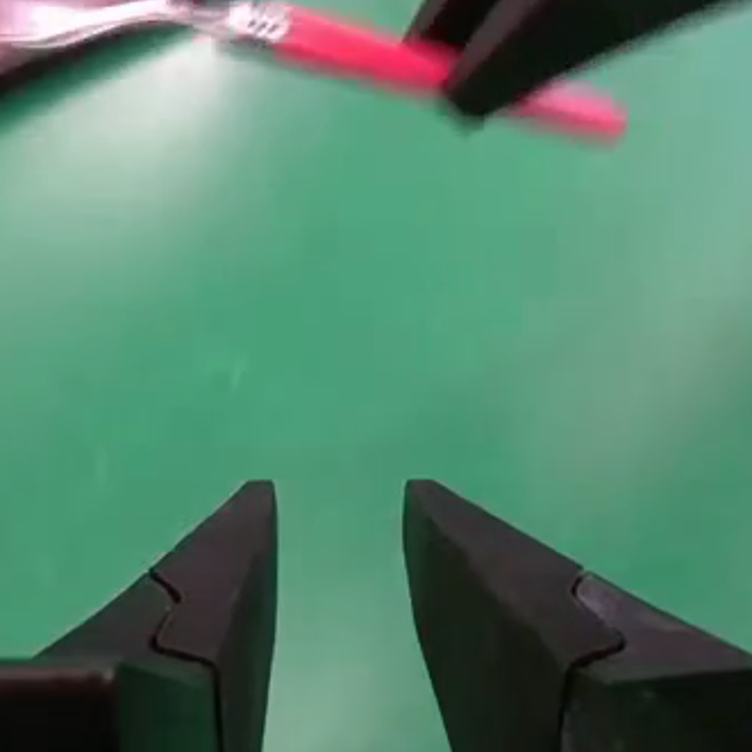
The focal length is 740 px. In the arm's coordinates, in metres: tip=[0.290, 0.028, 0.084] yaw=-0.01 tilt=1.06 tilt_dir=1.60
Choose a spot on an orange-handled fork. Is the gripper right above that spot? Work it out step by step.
Orange-handled fork: pixel (76, 26)
Where the gripper would land: (339, 716)
Error right in the picture ≈ -0.126 m
Error up in the picture ≈ 0.361 m
Picture right, in the arm's axes = (cos(yaw), sin(yaw)) = (cos(-0.01), sin(-0.01)) = (1.000, -0.010)
Picture up, in the arm's axes = (-sin(yaw), cos(yaw)) = (0.010, 1.000)
Move = error right × picture right + error up × picture up = -0.126 × (1.000, -0.010) + 0.361 × (0.010, 1.000) = (-0.122, 0.362) m
Goal = tip + move = (0.290, 0.028) + (-0.122, 0.362) = (0.168, 0.390) m
Distance to move = √((-0.122)² + 0.362²) = 0.382 m
Lined up (within 0.02 m)? 0.382 ≥ 0.02, so no
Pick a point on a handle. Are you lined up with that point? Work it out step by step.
Handle: pixel (380, 53)
Where the gripper would land: (339, 716)
Error right in the picture ≈ 0.014 m
Error up in the picture ≈ 0.092 m
Picture right, in the arm's axes = (cos(yaw), sin(yaw)) = (cos(-0.01), sin(-0.01)) = (1.000, -0.010)
Picture up, in the arm's axes = (-sin(yaw), cos(yaw)) = (0.010, 1.000)
Move = error right × picture right + error up × picture up = 0.014 × (1.000, -0.010) + 0.092 × (0.010, 1.000) = (0.015, 0.092) m
Goal = tip + move = (0.290, 0.028) + (0.015, 0.092) = (0.305, 0.120) m
Distance to move = √(0.015² + 0.092²) = 0.093 m
Lined up (within 0.02 m)? 0.093 ≥ 0.02, so no
